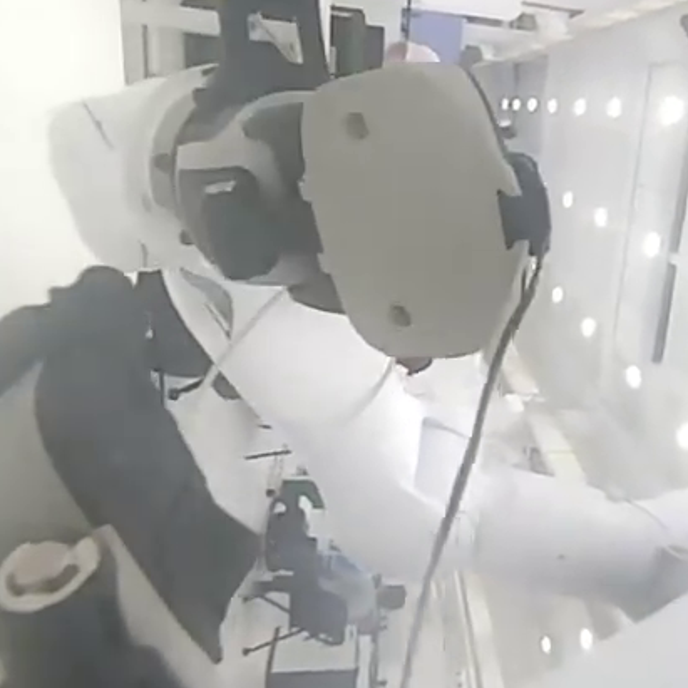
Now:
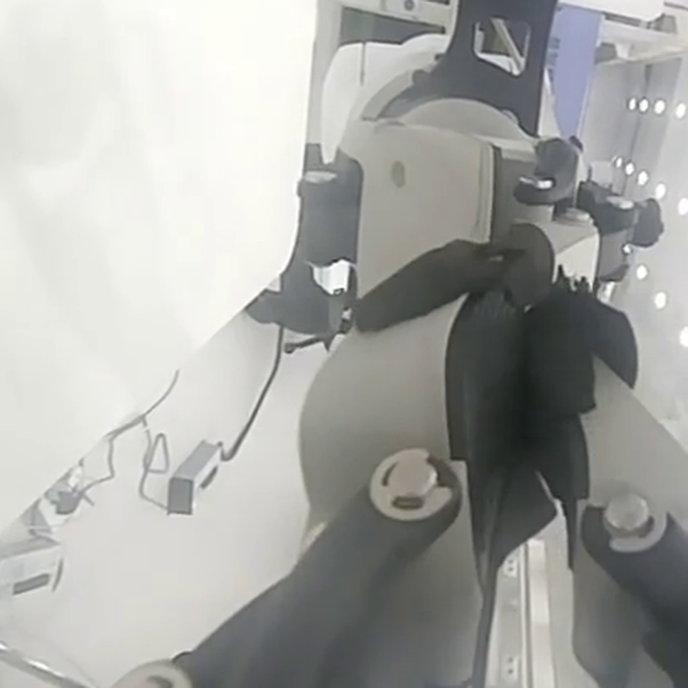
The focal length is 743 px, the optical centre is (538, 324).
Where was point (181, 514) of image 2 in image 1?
hidden
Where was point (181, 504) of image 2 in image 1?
hidden
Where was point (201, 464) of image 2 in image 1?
hidden
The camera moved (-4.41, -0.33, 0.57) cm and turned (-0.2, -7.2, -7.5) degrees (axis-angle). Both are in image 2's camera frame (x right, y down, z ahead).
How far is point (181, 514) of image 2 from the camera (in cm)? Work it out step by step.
Same point in image 1: hidden, so can't triangulate
Estimated depth ≈ 236.8 cm
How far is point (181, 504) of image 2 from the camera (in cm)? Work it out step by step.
Same point in image 1: hidden, so can't triangulate
Estimated depth ≈ 235.3 cm
